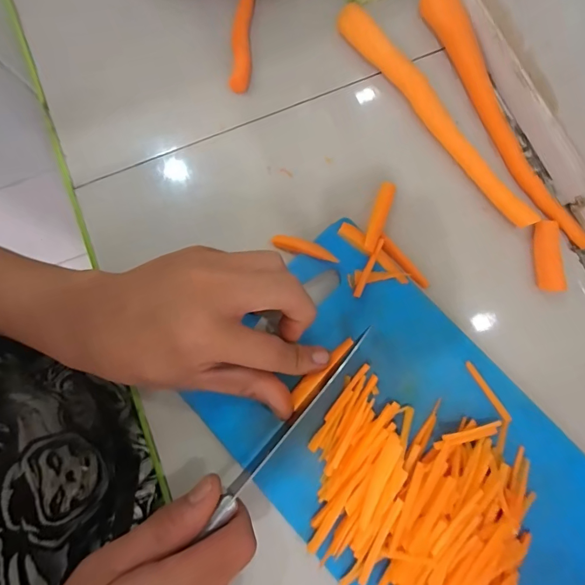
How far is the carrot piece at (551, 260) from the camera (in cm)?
25.3
